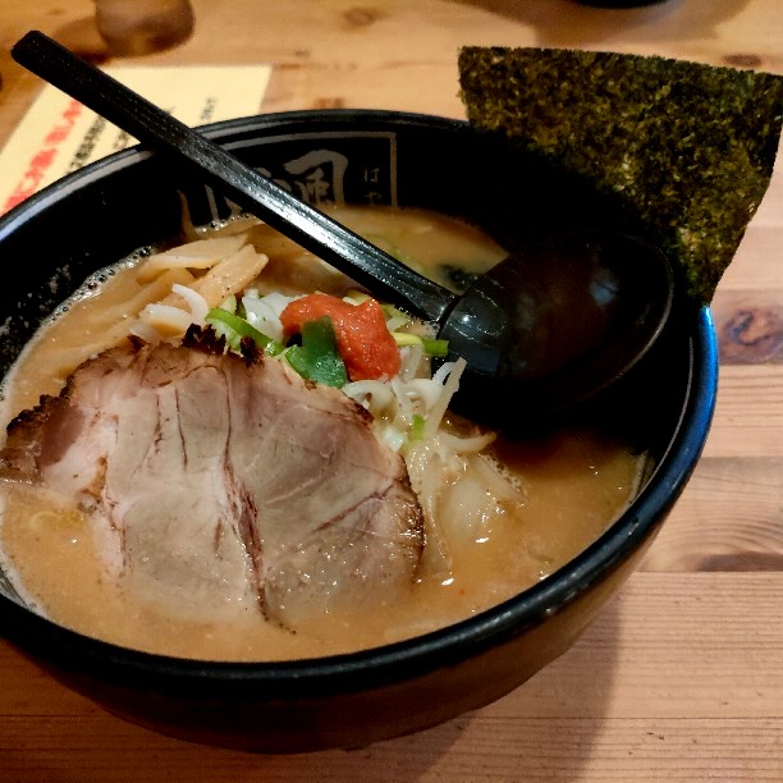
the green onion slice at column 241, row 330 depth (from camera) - 12 in.
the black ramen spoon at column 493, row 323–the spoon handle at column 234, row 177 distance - 3 in.
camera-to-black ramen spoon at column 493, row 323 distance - 11 in.
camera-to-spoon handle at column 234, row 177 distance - 12 in.
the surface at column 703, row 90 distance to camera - 11 in.
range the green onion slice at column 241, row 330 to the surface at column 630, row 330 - 4 in.
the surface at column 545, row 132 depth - 12 in.
